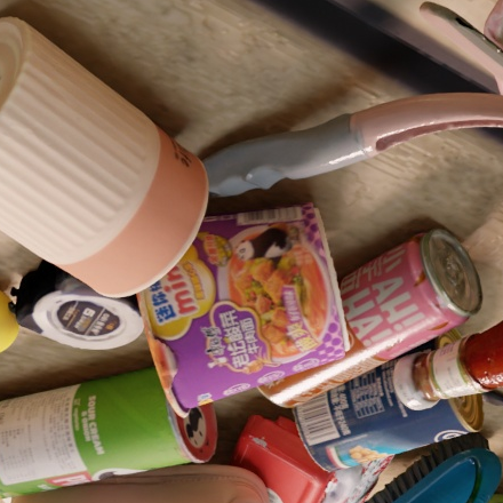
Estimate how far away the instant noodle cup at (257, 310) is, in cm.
56.2
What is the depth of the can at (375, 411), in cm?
70.1
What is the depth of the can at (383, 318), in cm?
63.1
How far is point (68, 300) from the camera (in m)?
0.590
